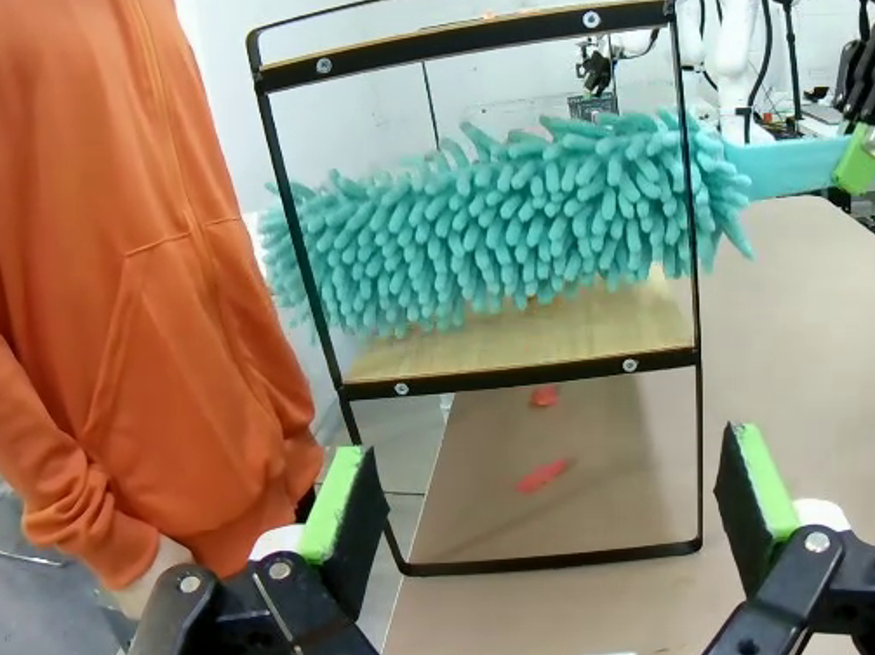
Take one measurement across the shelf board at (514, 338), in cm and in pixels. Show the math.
True span ≈ 19.7 cm
Edge pixels: (357, 359), (690, 315)
Span in pixels = √((690 - 357)² + (359 - 315)²) = 336 px
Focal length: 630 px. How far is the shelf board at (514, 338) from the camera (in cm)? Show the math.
Depth = focal length · true span / span in pixels = 630 · 19.7 / 336 = 36.9 cm
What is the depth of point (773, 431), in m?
0.481
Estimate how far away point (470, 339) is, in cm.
36.9
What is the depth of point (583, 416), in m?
0.555
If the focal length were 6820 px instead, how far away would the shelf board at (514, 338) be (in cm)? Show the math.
Depth = focal length · true span / span in pixels = 6820 · 19.7 / 336 = 399.9 cm
